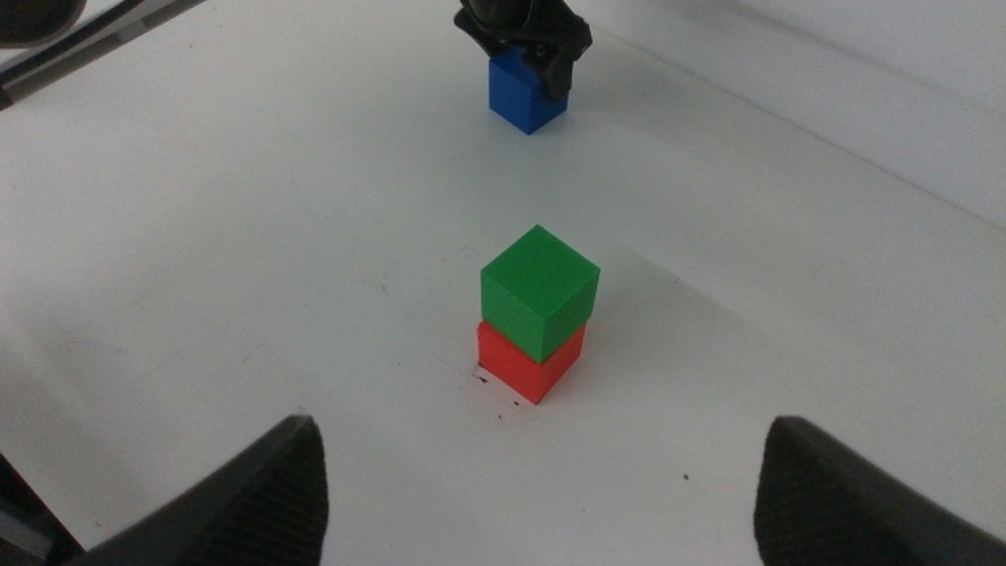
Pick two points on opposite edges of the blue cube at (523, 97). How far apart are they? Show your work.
Real size ≈ 7.3 cm
Endpoints: (490, 61), (547, 122)
Size in the image = √((547 - 490)² + (122 - 61)²) = 83 px
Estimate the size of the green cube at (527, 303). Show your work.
Real size ≈ 6.4 cm
Endpoints: (503, 333), (571, 251)
Size in the image = √((571 - 503)² + (333 - 251)²) = 107 px
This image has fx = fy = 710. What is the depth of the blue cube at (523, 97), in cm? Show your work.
Distance = focal length · real size / size in the image = 710 · 7.3 / 83 = 62.4 cm
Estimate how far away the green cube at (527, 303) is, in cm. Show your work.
Distance = focal length · real size / size in the image = 710 · 6.4 / 107 = 42.5 cm
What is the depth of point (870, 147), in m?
0.59
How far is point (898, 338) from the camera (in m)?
0.52
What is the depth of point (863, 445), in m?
0.46
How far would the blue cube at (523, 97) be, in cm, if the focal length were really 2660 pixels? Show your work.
Distance = focal length · real size / size in the image = 2660 · 7.3 / 83 = 234.0 cm
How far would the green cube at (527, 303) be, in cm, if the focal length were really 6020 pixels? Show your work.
Distance = focal length · real size / size in the image = 6020 · 6.4 / 107 = 360.1 cm
